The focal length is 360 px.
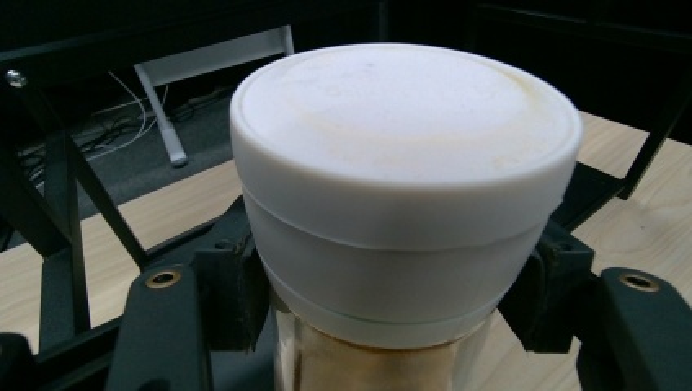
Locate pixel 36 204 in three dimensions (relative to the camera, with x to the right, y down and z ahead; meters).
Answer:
(-0.108, 0.003, 0.123)

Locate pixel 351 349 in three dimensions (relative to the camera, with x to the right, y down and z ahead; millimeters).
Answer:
(1, 30, 70)

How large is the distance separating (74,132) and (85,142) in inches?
2.56

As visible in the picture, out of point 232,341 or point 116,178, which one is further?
point 116,178

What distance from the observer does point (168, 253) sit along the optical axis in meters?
0.32

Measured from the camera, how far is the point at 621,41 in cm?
30.1

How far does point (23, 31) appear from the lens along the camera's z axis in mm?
197

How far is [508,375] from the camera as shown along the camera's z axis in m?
0.22

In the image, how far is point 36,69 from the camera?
0.655ft

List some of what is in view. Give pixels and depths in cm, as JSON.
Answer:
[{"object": "white-lidded jar", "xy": [400, 220], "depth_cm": 4.9}]

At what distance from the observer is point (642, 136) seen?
1.386ft

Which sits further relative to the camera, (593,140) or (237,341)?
(593,140)

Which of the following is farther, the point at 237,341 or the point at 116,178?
the point at 116,178

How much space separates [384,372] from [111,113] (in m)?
2.19

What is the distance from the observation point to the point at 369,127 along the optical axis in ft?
0.18

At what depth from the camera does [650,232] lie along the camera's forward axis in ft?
0.99

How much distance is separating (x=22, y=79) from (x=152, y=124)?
1978 mm
